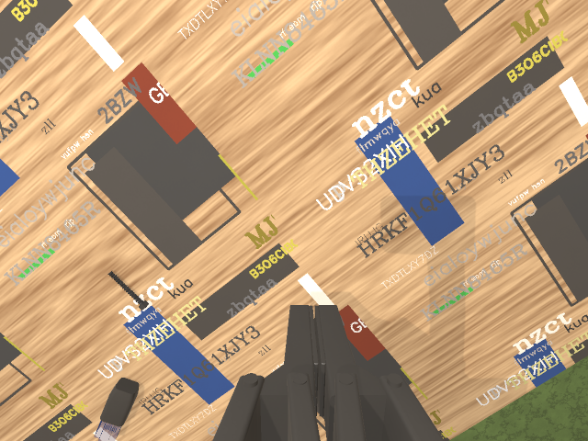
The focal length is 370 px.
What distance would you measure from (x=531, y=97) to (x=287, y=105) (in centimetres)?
11.6

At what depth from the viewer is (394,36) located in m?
0.16

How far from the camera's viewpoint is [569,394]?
121.1 cm

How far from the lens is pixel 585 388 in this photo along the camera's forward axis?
3.954ft

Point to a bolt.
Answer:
[130, 291]

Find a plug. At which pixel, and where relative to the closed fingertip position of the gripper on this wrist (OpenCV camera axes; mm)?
(117,409), offset (-106, 57, 40)

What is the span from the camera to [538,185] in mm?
185

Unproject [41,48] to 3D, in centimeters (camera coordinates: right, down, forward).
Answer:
(-11.2, -7.6, 16.2)

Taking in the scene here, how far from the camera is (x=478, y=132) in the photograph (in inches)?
6.97

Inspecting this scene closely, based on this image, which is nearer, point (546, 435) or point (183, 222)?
point (183, 222)

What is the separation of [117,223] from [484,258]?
0.19 metres

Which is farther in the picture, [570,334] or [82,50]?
[570,334]

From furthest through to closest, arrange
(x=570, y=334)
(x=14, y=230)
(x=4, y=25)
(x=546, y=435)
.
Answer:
1. (x=546, y=435)
2. (x=570, y=334)
3. (x=14, y=230)
4. (x=4, y=25)

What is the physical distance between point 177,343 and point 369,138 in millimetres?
151

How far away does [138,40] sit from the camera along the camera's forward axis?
162mm

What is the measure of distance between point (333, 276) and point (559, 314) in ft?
0.43

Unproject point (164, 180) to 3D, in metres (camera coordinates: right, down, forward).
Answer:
(-0.063, -0.020, 0.179)

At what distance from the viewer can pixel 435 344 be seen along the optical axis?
8.22 inches

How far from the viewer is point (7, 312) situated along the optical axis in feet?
0.65
